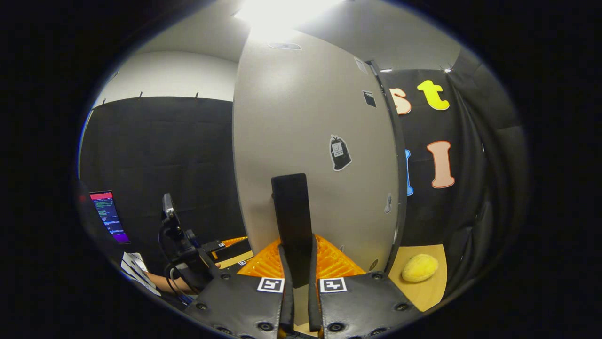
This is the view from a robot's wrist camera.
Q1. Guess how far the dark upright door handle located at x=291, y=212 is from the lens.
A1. ~115 mm

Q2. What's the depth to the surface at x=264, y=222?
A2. ~126 mm

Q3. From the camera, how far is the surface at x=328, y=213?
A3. ~169 mm

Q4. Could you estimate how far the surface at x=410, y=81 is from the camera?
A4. ~672 mm

